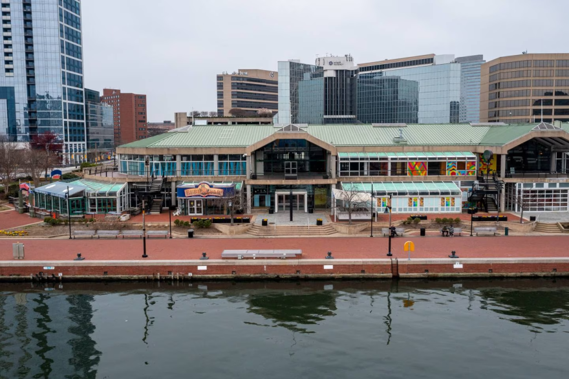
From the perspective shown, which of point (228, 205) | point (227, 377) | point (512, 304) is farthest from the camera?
point (228, 205)

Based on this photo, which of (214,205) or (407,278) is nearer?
(407,278)

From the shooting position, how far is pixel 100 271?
35250mm

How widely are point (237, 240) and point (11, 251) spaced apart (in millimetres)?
17686

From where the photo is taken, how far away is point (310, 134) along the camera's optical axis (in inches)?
2147

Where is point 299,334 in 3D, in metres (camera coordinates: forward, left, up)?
(26.95, -0.82, -7.86)

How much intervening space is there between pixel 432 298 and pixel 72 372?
21.2m

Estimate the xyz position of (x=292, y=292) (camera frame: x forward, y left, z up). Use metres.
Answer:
(33.56, -0.54, -6.91)

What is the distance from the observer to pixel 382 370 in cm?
2292

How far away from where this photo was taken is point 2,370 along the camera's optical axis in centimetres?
2320

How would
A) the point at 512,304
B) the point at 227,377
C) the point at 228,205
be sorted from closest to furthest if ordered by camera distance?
1. the point at 227,377
2. the point at 512,304
3. the point at 228,205

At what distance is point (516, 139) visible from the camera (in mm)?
51531

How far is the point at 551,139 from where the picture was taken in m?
55.7

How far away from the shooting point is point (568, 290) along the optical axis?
3328cm

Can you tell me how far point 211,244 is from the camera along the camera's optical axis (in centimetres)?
4116

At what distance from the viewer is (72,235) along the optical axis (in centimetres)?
4472

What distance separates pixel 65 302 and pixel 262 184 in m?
24.7

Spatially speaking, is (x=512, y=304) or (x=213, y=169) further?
(x=213, y=169)

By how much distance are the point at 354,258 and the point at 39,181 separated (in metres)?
56.2

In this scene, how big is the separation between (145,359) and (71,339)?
16.1ft

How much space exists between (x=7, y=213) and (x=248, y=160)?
28930mm

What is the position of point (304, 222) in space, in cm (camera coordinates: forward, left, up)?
(4750, -194, -311)

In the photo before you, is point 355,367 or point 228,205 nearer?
point 355,367
